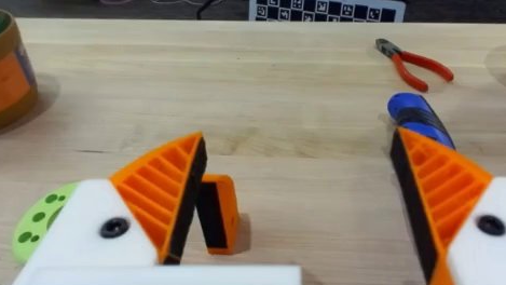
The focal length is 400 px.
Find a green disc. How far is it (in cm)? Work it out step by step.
Pixel: (40, 216)
Opposite edges: (14, 255), (58, 187)
Span in the image = √((58 − 14)² + (255 − 187)²) = 81 px
Real span ≈ 6.4 cm
Distance from the camera = focal length × real span / span in the image = 400 × 6.4 / 81 = 31.6 cm
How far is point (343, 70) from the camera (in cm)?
53.3
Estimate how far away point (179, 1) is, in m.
3.162
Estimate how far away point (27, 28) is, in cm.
63.9
